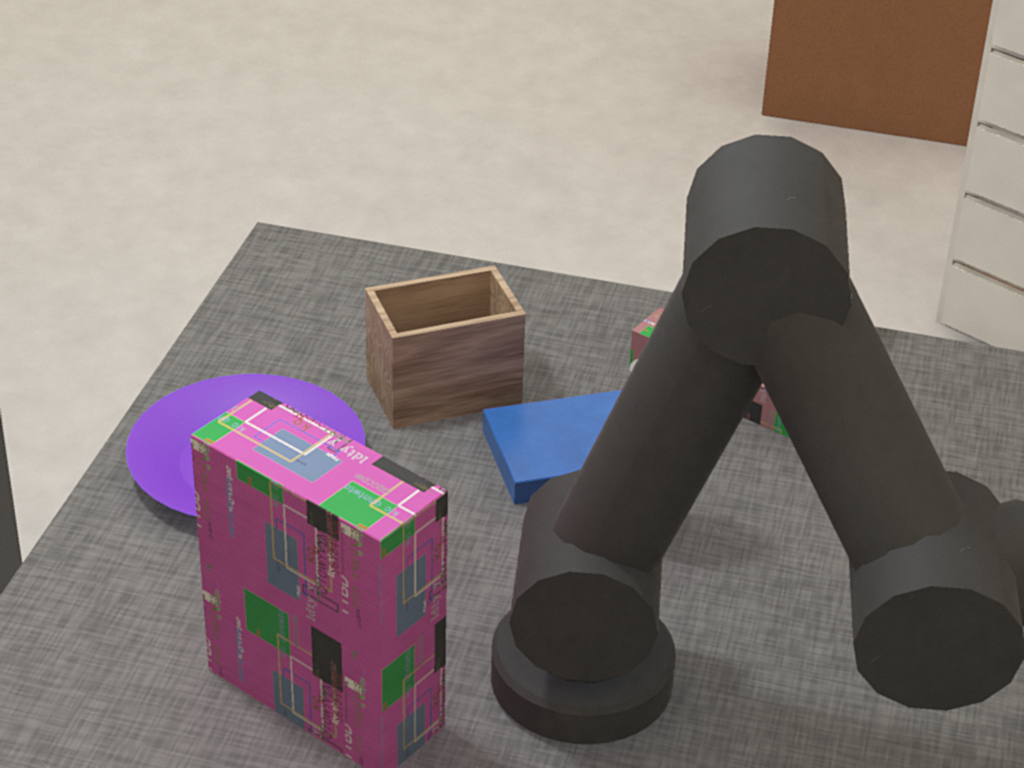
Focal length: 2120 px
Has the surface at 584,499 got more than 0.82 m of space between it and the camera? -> yes
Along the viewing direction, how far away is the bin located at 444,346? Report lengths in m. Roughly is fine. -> 1.7
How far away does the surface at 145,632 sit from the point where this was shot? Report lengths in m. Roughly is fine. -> 1.5
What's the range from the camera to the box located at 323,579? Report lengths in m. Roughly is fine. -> 1.3
